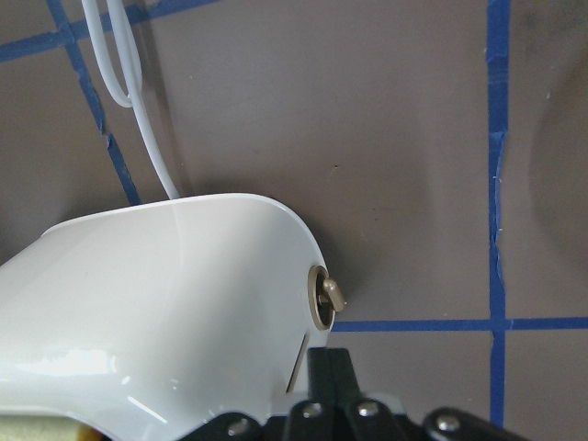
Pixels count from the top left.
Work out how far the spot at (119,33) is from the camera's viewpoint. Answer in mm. 248 millimetres
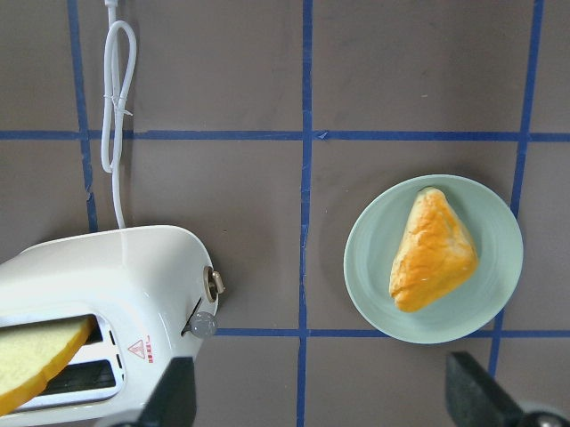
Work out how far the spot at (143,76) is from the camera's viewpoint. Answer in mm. 440 millimetres
